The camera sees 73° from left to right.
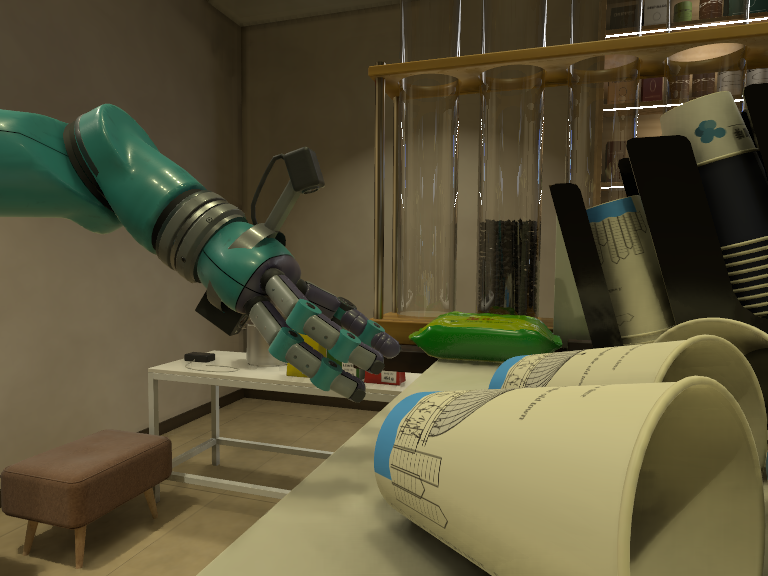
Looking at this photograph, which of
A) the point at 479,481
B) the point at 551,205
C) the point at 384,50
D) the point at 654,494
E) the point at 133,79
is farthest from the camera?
the point at 384,50

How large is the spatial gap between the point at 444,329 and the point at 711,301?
275mm

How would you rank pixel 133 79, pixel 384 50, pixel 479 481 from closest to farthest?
pixel 479 481
pixel 133 79
pixel 384 50

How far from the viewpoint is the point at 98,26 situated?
2.737 m

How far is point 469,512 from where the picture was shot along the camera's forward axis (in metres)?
0.180

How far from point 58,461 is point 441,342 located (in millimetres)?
1919

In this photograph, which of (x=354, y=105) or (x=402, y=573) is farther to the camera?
(x=354, y=105)

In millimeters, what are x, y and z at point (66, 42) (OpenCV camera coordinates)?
(-1571, -1215, 2561)

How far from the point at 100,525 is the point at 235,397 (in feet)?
6.084

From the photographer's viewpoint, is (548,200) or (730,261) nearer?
(730,261)

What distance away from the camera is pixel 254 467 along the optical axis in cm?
276.3

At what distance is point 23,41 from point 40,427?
70.66 inches

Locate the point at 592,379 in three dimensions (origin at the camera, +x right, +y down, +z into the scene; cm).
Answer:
(10.6, 4.6, 26.3)

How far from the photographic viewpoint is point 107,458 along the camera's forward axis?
1.962 meters

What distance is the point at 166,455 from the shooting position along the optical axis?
219.3cm

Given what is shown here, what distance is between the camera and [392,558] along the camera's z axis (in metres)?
0.217

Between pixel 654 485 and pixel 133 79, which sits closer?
pixel 654 485

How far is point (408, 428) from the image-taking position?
0.225m

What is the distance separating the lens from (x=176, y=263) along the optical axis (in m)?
0.333

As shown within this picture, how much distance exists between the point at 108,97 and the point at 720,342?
127.16 inches

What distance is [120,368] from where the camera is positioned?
293.7 centimetres

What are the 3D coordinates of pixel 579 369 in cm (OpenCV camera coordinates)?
(10.5, 4.4, 27.7)

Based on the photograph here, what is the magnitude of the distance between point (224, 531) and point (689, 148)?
2208mm
